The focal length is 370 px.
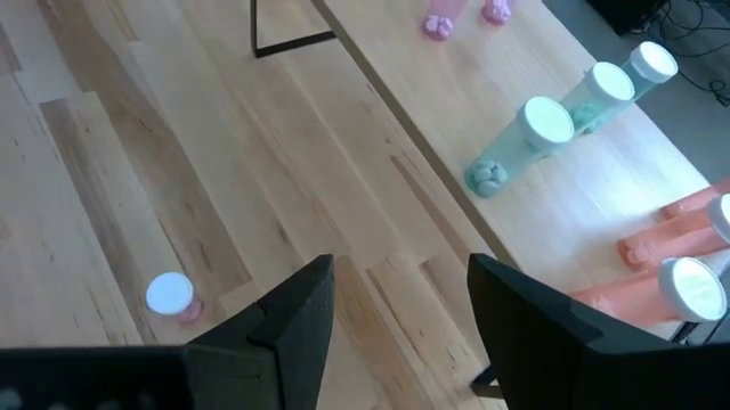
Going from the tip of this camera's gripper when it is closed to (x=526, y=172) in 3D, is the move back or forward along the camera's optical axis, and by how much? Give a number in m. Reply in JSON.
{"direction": "forward", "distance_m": 0.126}

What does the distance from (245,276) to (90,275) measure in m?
0.112

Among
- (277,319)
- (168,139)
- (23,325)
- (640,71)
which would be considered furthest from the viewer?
(168,139)

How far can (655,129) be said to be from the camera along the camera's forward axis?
0.289 meters

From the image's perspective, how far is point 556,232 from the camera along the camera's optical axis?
22.1 centimetres

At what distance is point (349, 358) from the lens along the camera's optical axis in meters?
0.304

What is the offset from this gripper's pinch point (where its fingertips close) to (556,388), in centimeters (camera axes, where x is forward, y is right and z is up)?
(-4.4, 2.2, -1.4)

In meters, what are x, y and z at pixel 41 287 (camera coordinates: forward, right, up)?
(0.264, -0.240, -0.059)

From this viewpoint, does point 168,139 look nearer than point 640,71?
No

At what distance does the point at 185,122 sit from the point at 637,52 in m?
0.359

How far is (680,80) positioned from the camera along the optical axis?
7.238ft

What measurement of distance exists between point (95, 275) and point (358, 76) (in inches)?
12.57

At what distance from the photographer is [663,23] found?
7.964 feet

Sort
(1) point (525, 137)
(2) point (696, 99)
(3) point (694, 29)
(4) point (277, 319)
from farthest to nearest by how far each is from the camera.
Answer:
(3) point (694, 29) > (2) point (696, 99) > (1) point (525, 137) > (4) point (277, 319)

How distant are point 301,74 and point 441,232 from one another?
23.0 cm

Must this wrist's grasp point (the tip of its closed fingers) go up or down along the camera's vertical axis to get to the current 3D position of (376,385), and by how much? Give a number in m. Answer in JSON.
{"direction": "down", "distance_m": 0.129}

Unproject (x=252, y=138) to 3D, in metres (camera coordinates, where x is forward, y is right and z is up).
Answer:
(0.360, -0.117, 0.066)

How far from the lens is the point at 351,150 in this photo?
0.385 metres

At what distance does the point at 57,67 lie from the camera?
33.5 centimetres

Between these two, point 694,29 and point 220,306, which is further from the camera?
point 694,29

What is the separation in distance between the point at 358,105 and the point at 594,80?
0.852 feet

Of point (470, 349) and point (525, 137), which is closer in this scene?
point (525, 137)

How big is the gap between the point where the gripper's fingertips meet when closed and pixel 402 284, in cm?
24.0

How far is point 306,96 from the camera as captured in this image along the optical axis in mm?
397

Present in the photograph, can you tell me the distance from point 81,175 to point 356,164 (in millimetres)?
238

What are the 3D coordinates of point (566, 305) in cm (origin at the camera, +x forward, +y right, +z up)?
(7.2, 3.8, -2.0)

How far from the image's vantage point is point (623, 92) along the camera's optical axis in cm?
19.4
